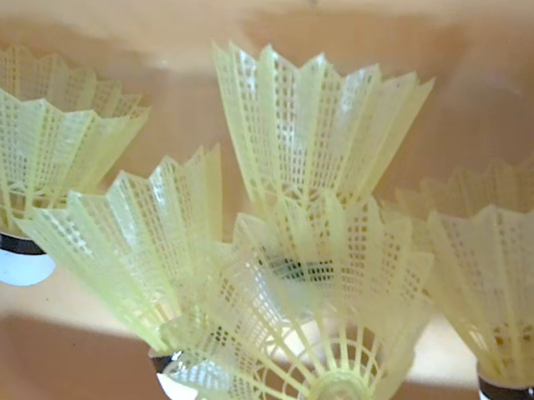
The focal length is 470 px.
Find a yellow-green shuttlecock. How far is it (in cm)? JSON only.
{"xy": [319, 127], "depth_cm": 11.8}
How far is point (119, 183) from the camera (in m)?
0.124
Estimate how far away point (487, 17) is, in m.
0.128
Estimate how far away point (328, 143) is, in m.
0.121
